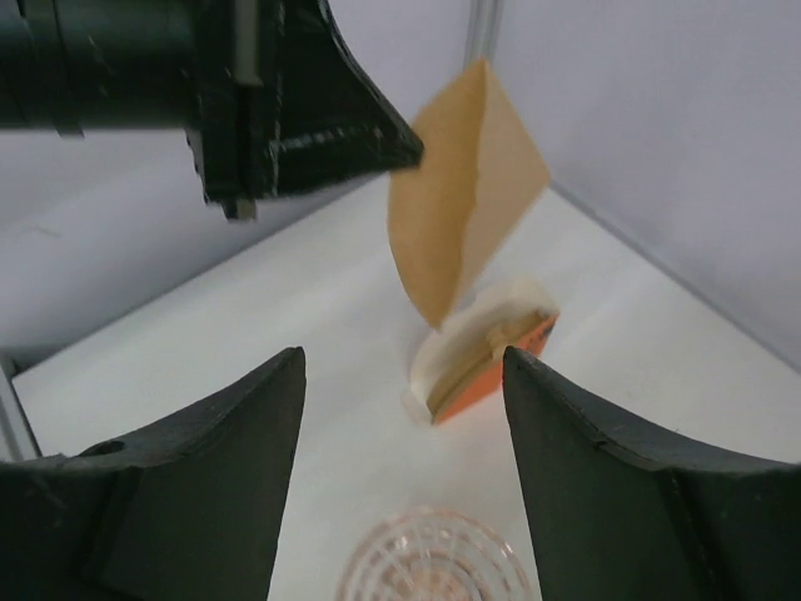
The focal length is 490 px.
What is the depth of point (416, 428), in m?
0.52
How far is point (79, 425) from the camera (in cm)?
51.3
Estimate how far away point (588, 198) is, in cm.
70.1
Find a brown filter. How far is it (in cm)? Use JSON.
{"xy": [457, 205], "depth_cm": 22.4}
